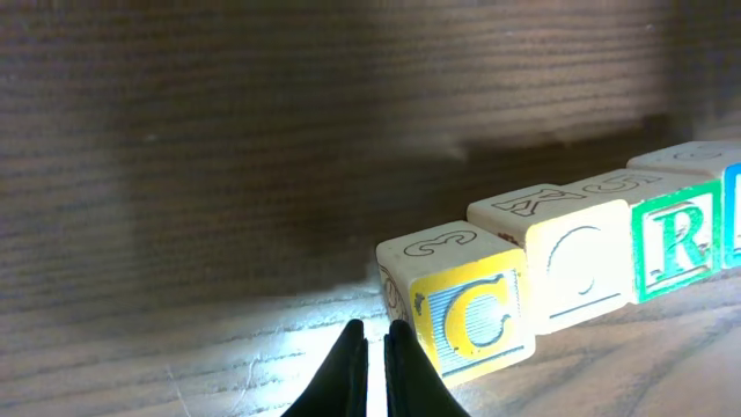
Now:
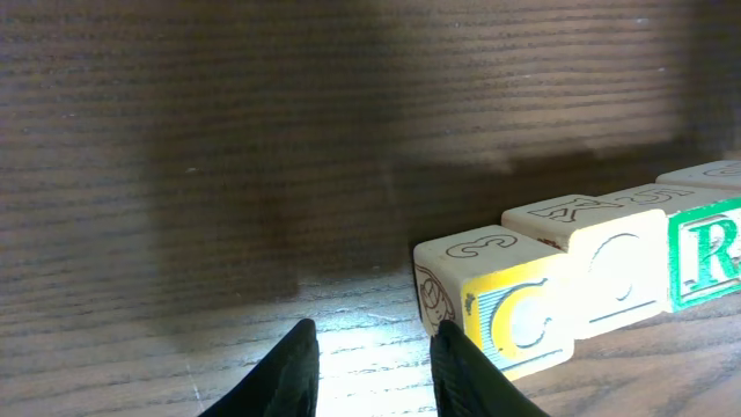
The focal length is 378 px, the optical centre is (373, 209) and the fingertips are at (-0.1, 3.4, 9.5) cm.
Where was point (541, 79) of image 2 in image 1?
[524, 36]
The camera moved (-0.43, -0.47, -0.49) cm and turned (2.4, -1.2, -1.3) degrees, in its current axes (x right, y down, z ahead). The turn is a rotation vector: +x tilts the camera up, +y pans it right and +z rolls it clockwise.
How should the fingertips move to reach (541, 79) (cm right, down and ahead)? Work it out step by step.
Match in image 1: (524, 36)
Lens distortion: small
Corrected for the turn = (524, 36) rotated by (-2.4, 1.2, 1.3) degrees = (534, 57)
Parallax in y = 57 - 79 = -22 px
Pixels from centre = 57 - 209 = -152 px
Depth = (focal length × move down - pixels from centre × move ahead) / parallax = (378 × (-0.47) - (-152) × (-0.49)) / (-22) = (-177.66 - 74.48) / (-22) = -252.14 / (-22) = 11.5 cm
Right of the camera = (x - centre x) × depth / focal length = (541 - 373) × 11.5 / 378 = 5.1 cm
Down from the camera = (y - centre y) × depth / focal length = (79 - 209) × 11.5 / 378 = -4.0 cm
Offset = (right, down, depth) - fingertips = (5.1, -4.0, 11.5) - (-0.1, 3.4, 9.5) = (5.2, -7.4, 2.0) cm
Would closing now pinch that exact spot? no
